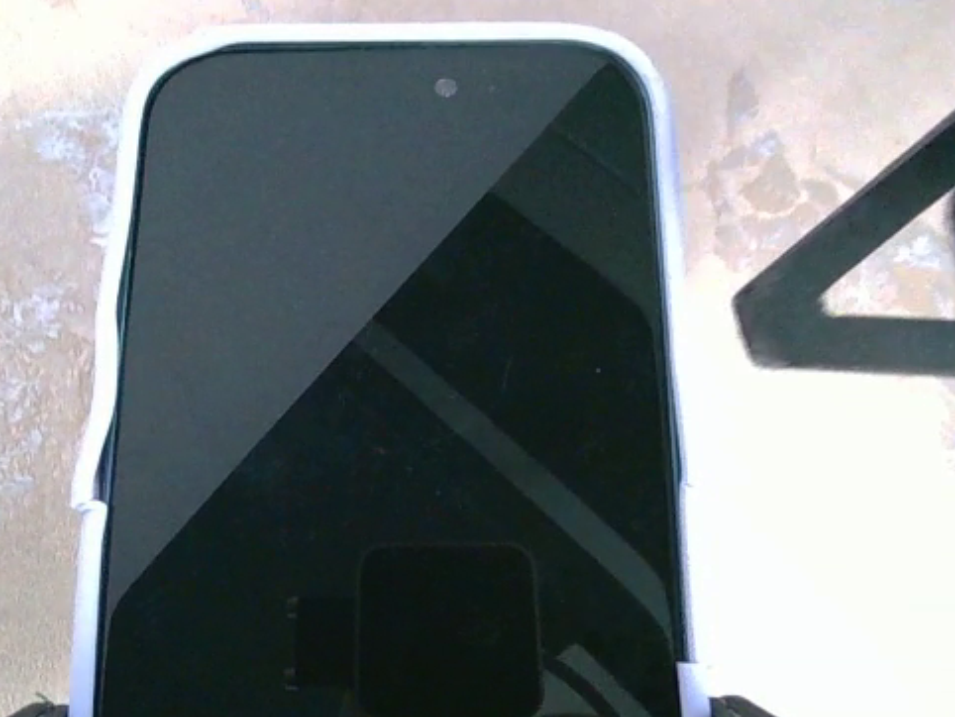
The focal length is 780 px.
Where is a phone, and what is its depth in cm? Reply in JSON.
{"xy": [385, 638], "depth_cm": 9.4}
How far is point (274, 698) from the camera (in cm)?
9.3
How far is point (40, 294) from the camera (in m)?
0.215
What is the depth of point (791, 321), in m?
0.143
